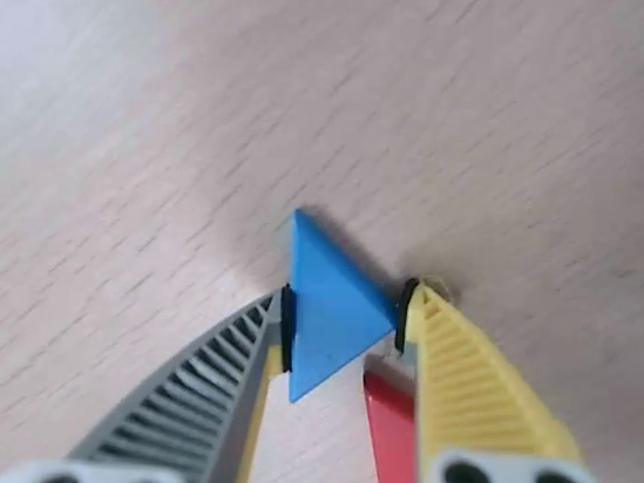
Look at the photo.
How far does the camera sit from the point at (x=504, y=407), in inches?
3.5 in
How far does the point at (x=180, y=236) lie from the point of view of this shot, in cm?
10.4 cm
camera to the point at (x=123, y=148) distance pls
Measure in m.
0.097 m
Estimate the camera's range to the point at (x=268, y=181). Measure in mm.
99 mm
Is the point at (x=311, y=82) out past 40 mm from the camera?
yes
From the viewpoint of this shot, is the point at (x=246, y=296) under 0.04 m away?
no
